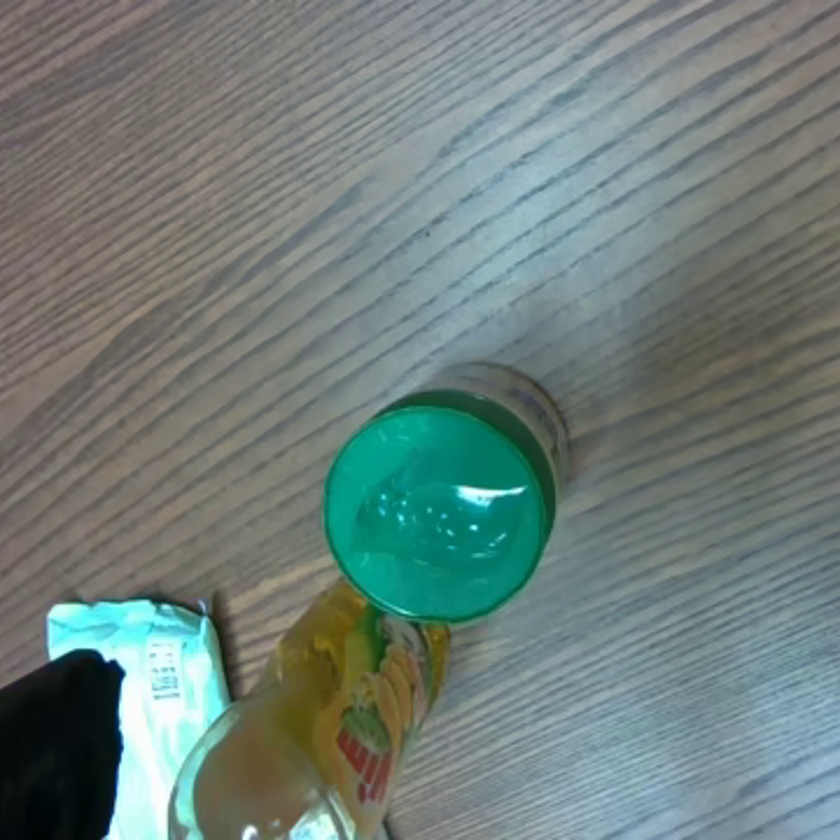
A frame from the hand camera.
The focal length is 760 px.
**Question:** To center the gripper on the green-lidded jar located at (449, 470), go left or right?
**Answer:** left

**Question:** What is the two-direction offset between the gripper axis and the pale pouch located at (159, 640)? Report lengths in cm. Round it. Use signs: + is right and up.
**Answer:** (-15, -14)

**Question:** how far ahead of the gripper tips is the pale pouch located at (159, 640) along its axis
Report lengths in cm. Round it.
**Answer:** 17

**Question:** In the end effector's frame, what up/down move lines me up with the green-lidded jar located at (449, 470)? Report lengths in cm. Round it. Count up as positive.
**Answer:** -3

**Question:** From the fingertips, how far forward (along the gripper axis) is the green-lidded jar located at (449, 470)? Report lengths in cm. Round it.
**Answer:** 11

